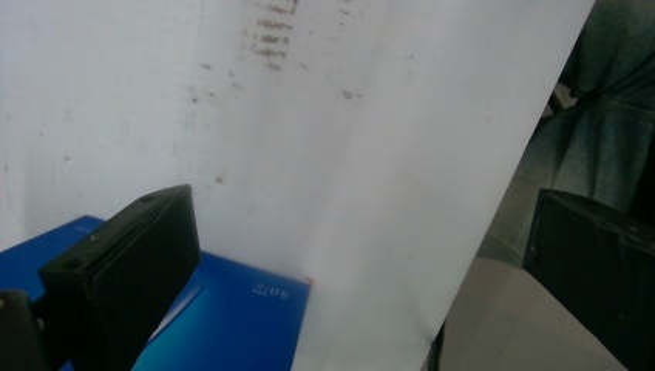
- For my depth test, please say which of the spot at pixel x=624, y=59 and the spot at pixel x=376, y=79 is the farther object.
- The spot at pixel x=624, y=59.
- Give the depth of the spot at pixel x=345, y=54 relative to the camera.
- 0.279 m.
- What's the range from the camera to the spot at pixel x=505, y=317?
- 1.069 m.
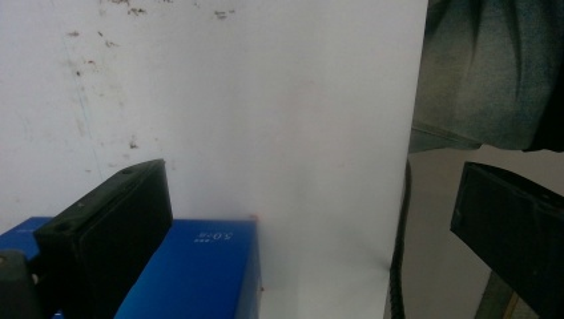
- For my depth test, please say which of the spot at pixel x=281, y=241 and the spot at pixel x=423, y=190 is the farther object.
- The spot at pixel x=423, y=190.
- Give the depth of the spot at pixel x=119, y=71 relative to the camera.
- 0.248 m.
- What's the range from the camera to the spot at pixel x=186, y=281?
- 0.219 m.
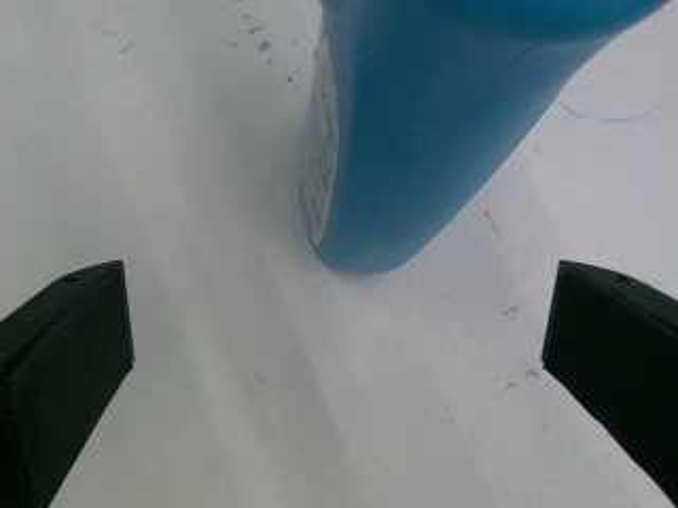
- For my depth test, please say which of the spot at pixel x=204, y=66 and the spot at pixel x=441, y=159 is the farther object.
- The spot at pixel x=204, y=66.
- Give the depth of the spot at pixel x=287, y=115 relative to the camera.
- 0.218 m.
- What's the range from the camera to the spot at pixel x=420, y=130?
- 0.102 m.
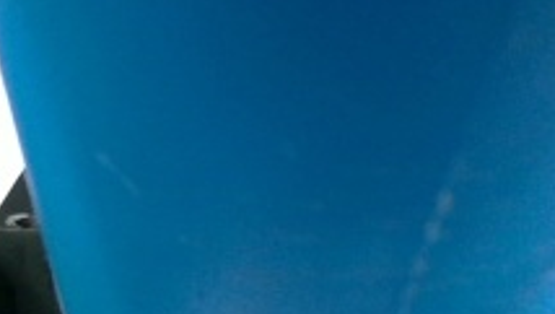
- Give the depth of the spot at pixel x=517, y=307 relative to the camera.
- 0.061 m.
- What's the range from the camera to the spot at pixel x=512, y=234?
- 0.054 m.
